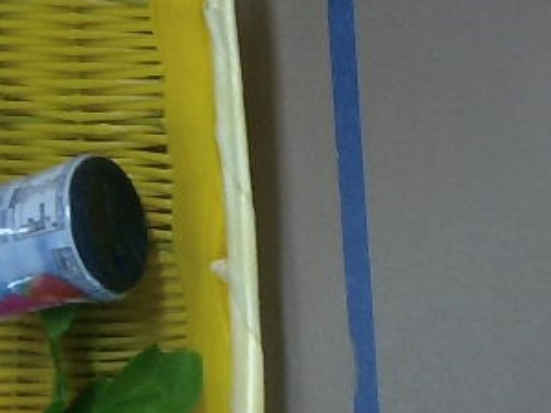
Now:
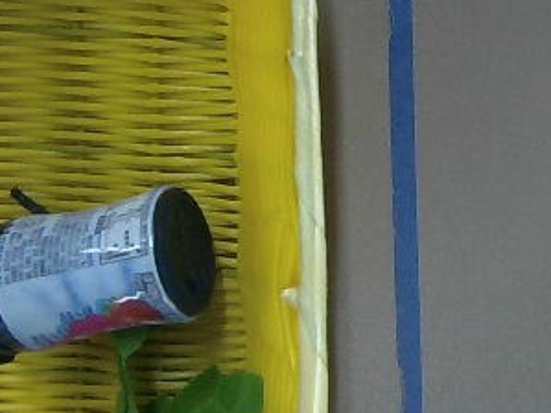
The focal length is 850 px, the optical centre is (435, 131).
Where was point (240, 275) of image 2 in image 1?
[176, 248]
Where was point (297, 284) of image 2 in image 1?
[225, 256]
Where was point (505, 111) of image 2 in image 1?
[455, 65]
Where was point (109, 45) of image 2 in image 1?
[25, 5]
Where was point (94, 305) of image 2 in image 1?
[12, 283]
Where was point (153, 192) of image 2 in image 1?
[72, 162]
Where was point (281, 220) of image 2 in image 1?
[207, 187]
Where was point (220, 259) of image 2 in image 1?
[153, 231]
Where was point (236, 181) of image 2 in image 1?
[166, 148]
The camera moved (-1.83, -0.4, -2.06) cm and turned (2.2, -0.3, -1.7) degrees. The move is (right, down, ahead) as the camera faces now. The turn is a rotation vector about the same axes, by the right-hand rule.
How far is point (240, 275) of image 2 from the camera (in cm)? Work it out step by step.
In image 1: (176, 248)
Lens distortion: small
With the camera's turn undone = (176, 248) rotated by (-2.2, 0.3, 1.7) degrees = (175, 274)
Disparity in x = 175 − 240 = -65 px
Pixels from centre = 175 − 435 = -260 px
Depth = (focal length × move right − pixels from centre × move ahead) ÷ disparity = (850 × (-1.83) − (-260) × (-2.06)) ÷ (-65) = (-1555.5 − 535.6) ÷ (-65) = -2091.1 ÷ (-65) = 32.2 cm
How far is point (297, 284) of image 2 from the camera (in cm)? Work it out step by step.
In image 1: (225, 256)
Lens distortion: small
With the camera's turn undone = (225, 256) rotated by (-2.2, 0.3, 1.7) degrees = (224, 283)
Disparity in x = 224 − 297 = -73 px
Pixels from centre = 224 − 435 = -211 px
Depth = (focal length × move right − pixels from centre × move ahead) ÷ disparity = (850 × (-1.83) − (-211) × (-2.06)) ÷ (-73) = (-1555.5 − 434.66) ÷ (-73) = -1990.16 ÷ (-73) = 27.3 cm
